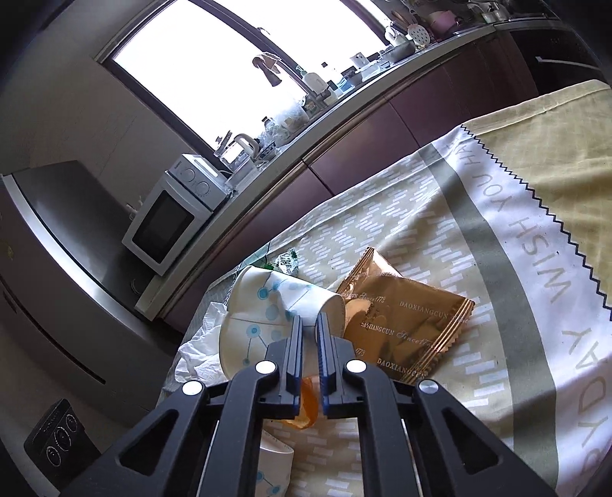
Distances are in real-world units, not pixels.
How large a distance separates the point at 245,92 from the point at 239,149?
0.397 metres

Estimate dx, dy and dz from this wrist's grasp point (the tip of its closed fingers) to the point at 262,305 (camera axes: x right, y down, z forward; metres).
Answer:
(-0.032, -0.009, 0.026)

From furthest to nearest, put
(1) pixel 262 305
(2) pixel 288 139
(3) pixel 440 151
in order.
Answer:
(2) pixel 288 139
(3) pixel 440 151
(1) pixel 262 305

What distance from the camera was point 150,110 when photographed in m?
0.833

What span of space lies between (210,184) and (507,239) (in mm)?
867

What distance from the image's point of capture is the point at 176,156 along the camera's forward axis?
0.991 meters

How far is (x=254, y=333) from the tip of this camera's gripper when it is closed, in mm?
37

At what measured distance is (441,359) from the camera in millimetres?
110

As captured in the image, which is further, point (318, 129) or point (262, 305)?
point (318, 129)

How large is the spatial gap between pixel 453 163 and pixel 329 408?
0.245 metres

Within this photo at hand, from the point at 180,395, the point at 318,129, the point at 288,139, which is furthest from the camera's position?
the point at 288,139

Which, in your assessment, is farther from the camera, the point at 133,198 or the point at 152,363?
the point at 133,198

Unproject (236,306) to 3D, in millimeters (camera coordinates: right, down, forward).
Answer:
(-51, 30, 160)

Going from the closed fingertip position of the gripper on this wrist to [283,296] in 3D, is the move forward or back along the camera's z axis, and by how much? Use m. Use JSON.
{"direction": "forward", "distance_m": 0.022}

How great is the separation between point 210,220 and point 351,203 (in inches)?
27.12

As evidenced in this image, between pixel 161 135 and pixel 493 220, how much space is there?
1.361 m

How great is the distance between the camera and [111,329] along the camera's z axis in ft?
1.966

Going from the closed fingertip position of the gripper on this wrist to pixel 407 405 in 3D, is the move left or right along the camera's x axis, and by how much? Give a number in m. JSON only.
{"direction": "right", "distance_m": 0.032}

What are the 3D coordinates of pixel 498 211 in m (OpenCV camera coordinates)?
(0.145, -0.040, 0.132)

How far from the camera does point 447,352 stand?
0.110m

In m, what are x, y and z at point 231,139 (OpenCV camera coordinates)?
(-0.358, -0.591, 0.959)

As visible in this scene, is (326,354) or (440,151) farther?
(440,151)

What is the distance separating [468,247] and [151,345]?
0.897m

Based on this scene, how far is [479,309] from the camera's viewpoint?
0.110m

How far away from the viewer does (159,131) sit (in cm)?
90.5

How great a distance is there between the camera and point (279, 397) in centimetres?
7.0

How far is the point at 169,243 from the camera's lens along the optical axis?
0.825 meters
